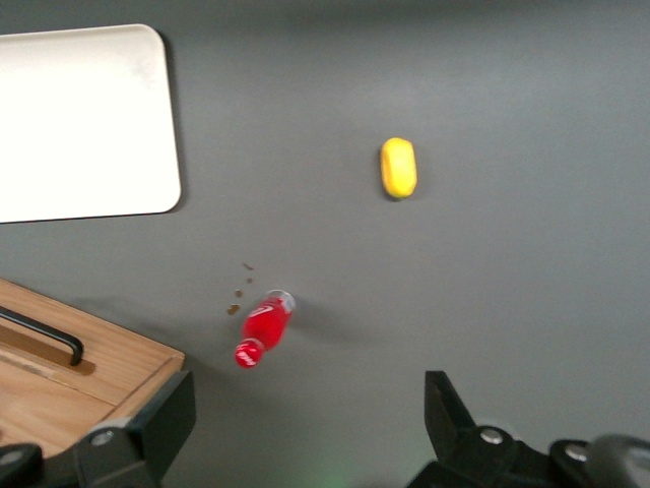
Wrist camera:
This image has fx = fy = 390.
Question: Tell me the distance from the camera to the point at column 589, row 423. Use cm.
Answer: Estimated at 62.6 centimeters.

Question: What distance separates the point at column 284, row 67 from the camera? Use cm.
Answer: About 55.8 centimeters from the camera.

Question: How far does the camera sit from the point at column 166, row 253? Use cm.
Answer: I'd estimate 60.7 centimeters.

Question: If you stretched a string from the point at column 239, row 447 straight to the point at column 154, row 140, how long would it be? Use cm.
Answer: Around 51.3 centimeters.

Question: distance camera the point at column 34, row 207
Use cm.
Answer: It's 60.1 centimeters away.

